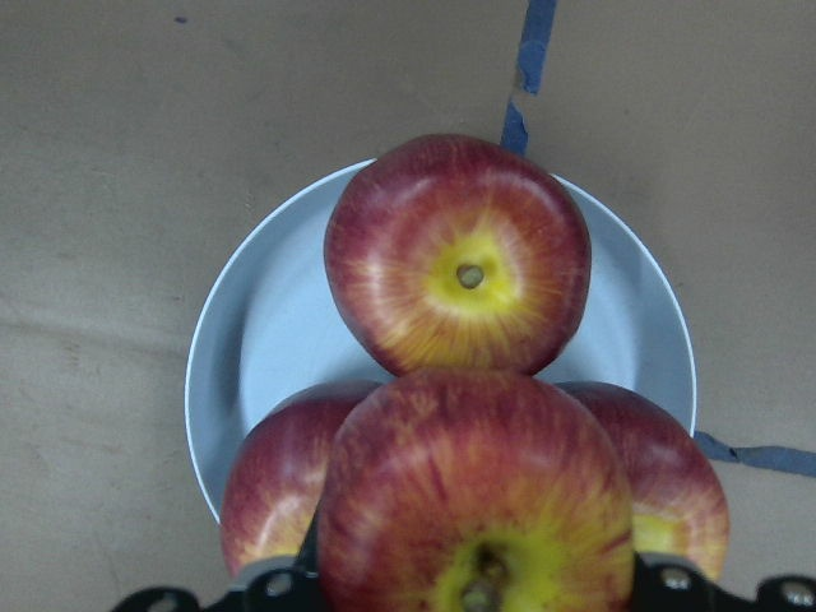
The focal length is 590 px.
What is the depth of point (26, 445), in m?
0.233
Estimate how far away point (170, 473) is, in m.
0.235
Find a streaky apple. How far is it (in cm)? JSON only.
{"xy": [477, 487], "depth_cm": 11.0}
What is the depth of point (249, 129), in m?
0.217
